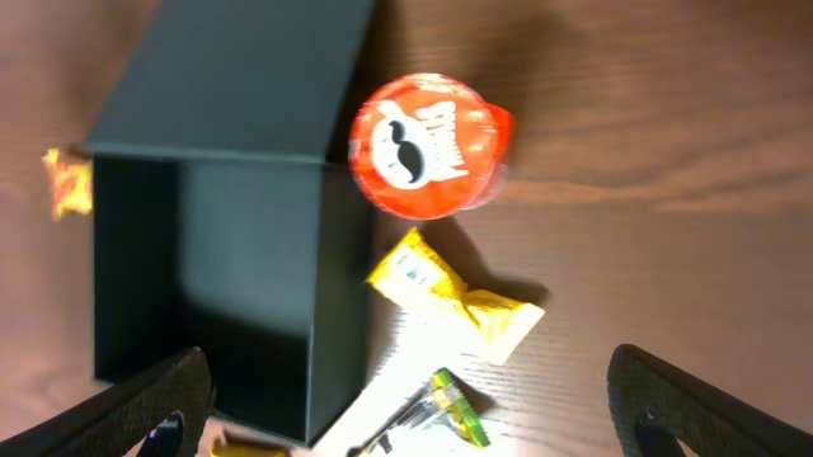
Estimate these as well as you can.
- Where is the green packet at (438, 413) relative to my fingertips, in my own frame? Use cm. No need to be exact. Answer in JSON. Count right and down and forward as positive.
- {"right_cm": 2, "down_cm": 17, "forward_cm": 14}
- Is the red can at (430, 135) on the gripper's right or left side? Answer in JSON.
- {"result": "right"}
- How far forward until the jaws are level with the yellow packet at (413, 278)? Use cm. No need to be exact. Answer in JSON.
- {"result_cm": 17}
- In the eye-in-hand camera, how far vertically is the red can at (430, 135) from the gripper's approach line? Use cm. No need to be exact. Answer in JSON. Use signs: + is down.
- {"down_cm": -3}
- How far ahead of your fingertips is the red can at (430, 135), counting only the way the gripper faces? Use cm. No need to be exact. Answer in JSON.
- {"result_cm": 13}
